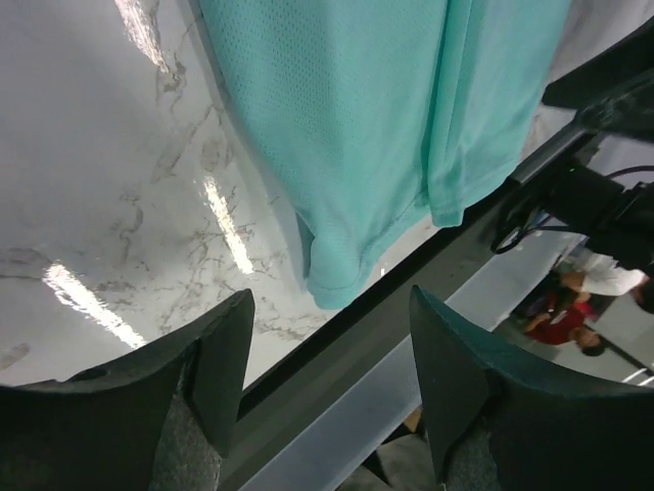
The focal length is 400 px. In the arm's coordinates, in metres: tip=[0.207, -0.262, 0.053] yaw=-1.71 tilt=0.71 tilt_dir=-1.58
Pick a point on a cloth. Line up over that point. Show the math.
Cloth: at (386, 109)
Going straight down, the gripper lands at: (257, 231)
Error right in the image ≈ 0.068 m
Error up in the image ≈ 0.037 m
Image right, in the arm's axes = (cos(yaw), sin(yaw)) = (cos(-1.71), sin(-1.71)) = (-0.139, -0.990)
Image up, in the arm's axes = (-sin(yaw), cos(yaw)) = (0.990, -0.139)
Move = error right · image right + error up · image up = 0.068 · (-0.139, -0.990) + 0.037 · (0.990, -0.139) = (0.027, -0.072) m
Target = tip + move = (0.207, -0.262) + (0.027, -0.072) = (0.234, -0.334) m
Distance to move = √(0.027² + (-0.072)²) = 0.077 m
Lined up already (within 0.02 m)? 0.077 ≥ 0.02, so no
